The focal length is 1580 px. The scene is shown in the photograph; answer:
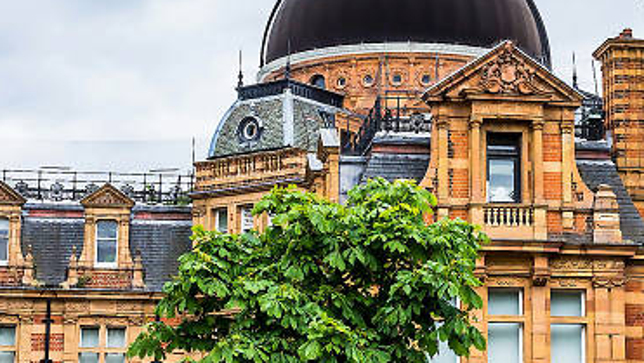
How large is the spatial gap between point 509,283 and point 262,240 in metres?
9.73

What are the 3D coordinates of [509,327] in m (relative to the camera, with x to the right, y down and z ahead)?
(4.35, 3.38, 36.62)

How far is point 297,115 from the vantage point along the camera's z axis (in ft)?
178

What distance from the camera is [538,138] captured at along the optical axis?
3695 cm

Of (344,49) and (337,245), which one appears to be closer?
(337,245)

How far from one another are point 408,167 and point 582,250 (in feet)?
16.1

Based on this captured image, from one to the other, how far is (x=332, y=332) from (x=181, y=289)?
3.04m

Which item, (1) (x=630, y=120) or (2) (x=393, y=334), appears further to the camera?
(1) (x=630, y=120)

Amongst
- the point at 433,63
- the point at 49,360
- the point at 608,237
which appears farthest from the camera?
the point at 433,63

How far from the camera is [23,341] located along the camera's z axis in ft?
157

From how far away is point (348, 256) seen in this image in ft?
89.8

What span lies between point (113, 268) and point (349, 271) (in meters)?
22.4

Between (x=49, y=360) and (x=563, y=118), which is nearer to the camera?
(x=563, y=118)

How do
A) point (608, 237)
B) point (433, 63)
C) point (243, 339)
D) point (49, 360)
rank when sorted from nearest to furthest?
point (243, 339)
point (608, 237)
point (49, 360)
point (433, 63)

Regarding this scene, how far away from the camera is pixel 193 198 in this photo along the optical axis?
175 ft

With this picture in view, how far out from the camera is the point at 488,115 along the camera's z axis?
3678 cm

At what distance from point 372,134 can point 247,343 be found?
15987 millimetres

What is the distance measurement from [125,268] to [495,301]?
639 inches

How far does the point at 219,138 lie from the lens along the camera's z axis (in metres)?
54.6

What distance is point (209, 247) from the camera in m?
28.0

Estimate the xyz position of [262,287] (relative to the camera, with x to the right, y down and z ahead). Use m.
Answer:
(-1.00, 1.79, 26.82)

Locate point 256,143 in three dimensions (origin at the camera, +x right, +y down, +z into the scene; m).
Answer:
(-2.24, -1.30, 53.63)

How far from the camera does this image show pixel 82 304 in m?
48.3
